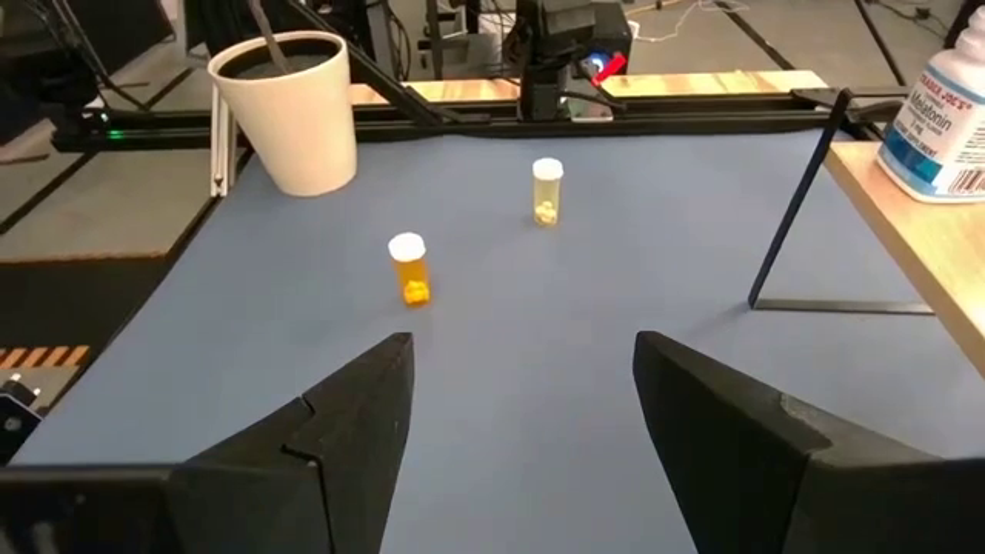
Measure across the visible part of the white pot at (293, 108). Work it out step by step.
True size ~ 10.9 cm
Opposite edges: (238, 120), (351, 109)
Size in the image = sqrt((351 - 238)**2 + (120 - 109)**2) = 114 px
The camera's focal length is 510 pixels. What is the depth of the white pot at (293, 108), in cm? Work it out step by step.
Depth = focal length * true size / size in the image = 510 * 10.9 / 114 = 48.8 cm
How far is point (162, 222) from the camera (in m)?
2.158
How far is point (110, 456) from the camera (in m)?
0.334
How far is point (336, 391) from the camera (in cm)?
7.7
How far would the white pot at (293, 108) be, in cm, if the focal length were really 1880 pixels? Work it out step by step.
Depth = focal length * true size / size in the image = 1880 * 10.9 / 114 = 179.8 cm
